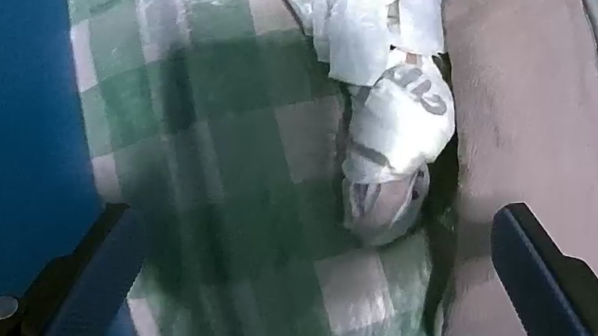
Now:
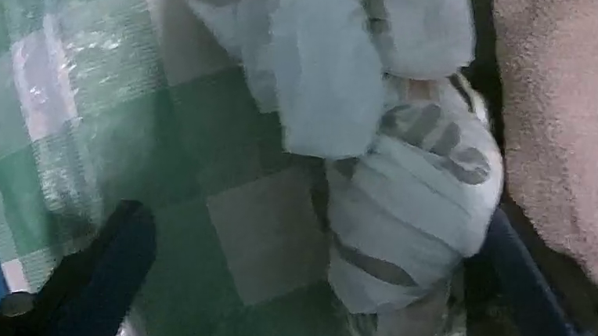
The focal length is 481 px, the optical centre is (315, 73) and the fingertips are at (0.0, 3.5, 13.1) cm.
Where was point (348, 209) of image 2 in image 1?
[360, 120]
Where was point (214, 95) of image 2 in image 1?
[286, 43]
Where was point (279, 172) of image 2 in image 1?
[323, 97]
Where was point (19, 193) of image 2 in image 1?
[128, 99]
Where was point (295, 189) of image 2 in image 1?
[332, 110]
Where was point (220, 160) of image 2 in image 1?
[286, 85]
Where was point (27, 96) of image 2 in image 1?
[147, 31]
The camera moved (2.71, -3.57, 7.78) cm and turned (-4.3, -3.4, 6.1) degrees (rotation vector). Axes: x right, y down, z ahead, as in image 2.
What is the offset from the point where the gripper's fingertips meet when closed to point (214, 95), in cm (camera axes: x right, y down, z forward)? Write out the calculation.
In image 1: (286, 43)
Lens distortion: small
Corrected for the turn = (286, 43) rotated by (4.3, 3.4, -6.1) degrees = (309, 8)
Disparity in x = 309 - 214 = 95 px
Pixels from centre = 309 - 315 = -6 px
Depth = (focal length × move right - pixels from centre × move ahead) / disparity = (481 × 2.71 - (-6) × 7.78) / 95 = (1303.51 - (-46.68)) / 95 = 1350.19 / 95 = 14.2 cm
Right of the camera = (x - centre x) × depth / focal length = (214 - 315) × 14.2 / 481 = -3.0 cm
Down from the camera = (y - centre y) × depth / focal length = (95 - 73) × 14.2 / 481 = 0.6 cm
Offset = (right, down, depth) - fingertips = (-3.0, 0.6, 14.2) - (0.0, 3.5, 13.1) = (-3.0, -2.9, 1.1) cm
If I closed now, would that point be between the fingertips? no
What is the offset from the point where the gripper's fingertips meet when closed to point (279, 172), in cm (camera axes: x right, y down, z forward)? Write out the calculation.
In image 1: (323, 97)
Lens distortion: small
Corrected for the turn = (323, 97) rotated by (4.3, 3.4, -6.1) degrees = (352, 58)
Disparity in y = 58 - 172 = -114 px
Pixels from centre = 58 - 73 = -15 px
Depth = (focal length × move down - pixels from centre × move ahead) / disparity = (481 × (-3.57) - (-15) × 7.78) / (-114) = (-1717.17 - (-116.7)) / (-114) = -1600.47 / (-114) = 14.0 cm
Right of the camera = (x - centre x) × depth / focal length = (279 - 315) × 14.0 / 481 = -1.0 cm
Down from the camera = (y - centre y) × depth / focal length = (172 - 73) × 14.0 / 481 = 2.9 cm
Offset = (right, down, depth) - fingertips = (-1.0, 2.9, 14.0) - (0.0, 3.5, 13.1) = (-1.0, -0.6, 0.9) cm
If I closed now, would that point be between the fingertips? maybe
